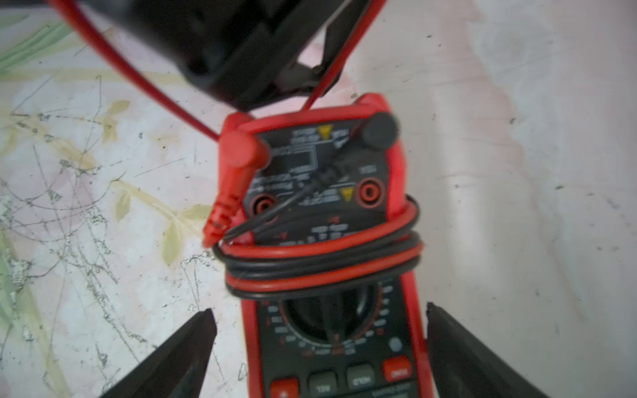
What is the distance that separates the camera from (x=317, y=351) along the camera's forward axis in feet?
0.303

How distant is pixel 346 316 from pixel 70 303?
0.654ft

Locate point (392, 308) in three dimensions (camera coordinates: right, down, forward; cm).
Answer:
(3.3, 4.4, 9.5)

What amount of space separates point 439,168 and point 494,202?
0.153 feet

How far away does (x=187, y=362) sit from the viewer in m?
0.080

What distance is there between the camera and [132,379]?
2.42 inches

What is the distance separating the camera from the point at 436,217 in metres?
0.169

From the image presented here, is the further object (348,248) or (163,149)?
(163,149)

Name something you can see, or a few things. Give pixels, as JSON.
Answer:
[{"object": "multimeter", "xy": [330, 241]}]

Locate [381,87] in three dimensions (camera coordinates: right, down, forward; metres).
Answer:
(0.057, -0.087, 0.191)

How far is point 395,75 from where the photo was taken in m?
0.193

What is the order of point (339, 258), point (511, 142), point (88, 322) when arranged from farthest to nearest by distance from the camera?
1. point (511, 142)
2. point (88, 322)
3. point (339, 258)

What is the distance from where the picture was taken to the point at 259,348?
92 millimetres

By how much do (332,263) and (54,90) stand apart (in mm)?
279

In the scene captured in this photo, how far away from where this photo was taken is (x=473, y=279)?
160 mm

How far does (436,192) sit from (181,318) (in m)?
0.205

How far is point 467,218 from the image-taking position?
6.62 inches

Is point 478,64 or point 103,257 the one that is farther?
point 478,64
